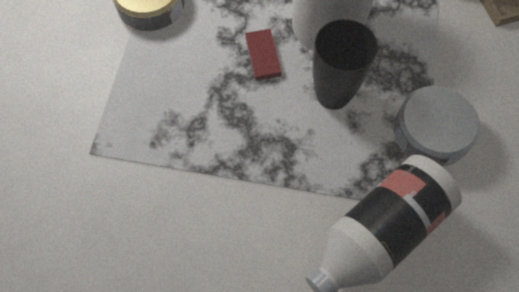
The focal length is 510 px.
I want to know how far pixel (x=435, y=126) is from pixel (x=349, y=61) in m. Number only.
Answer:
0.115
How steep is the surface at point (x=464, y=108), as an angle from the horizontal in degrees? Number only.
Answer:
0
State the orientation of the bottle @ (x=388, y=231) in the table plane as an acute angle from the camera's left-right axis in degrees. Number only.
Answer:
41
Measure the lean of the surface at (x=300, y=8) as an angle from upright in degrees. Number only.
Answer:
2
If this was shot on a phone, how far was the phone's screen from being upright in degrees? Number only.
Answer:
66
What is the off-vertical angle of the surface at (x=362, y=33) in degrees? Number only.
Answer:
1
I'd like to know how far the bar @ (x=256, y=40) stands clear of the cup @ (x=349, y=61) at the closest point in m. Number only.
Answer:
0.042
